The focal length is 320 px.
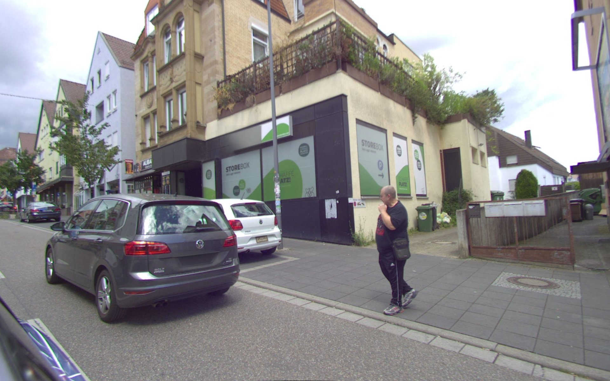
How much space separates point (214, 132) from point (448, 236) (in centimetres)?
1074

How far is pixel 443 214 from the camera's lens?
1556cm

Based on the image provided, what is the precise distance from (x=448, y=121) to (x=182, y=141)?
13.7 meters

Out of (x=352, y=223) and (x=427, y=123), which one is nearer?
(x=352, y=223)

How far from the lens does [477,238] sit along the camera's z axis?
26.3 feet

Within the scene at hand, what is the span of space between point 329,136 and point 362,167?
1555 mm

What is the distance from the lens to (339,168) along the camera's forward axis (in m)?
9.88

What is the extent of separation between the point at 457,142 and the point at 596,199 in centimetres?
845

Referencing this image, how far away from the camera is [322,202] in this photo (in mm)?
10306

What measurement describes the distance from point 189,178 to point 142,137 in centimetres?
510

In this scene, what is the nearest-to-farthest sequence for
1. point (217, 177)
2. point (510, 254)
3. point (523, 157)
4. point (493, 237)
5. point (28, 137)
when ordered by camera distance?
point (510, 254), point (493, 237), point (217, 177), point (523, 157), point (28, 137)

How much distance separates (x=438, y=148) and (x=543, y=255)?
11.0 m

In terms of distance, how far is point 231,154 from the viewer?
13659 mm

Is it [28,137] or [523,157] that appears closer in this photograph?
[523,157]

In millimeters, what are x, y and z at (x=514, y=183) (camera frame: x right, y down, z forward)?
(23734, -670, 35073)

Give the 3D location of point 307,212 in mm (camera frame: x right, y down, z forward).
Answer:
(243, 752, 10788)

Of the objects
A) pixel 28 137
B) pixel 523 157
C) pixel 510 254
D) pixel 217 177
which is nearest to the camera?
pixel 510 254

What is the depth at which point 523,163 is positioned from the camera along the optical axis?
34399 millimetres

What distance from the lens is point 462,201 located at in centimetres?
1610

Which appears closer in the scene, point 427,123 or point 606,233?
point 606,233

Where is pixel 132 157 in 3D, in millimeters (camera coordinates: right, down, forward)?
(-12040, -2232, 22679)

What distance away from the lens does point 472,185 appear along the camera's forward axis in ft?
53.7

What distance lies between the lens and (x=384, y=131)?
12.1 m
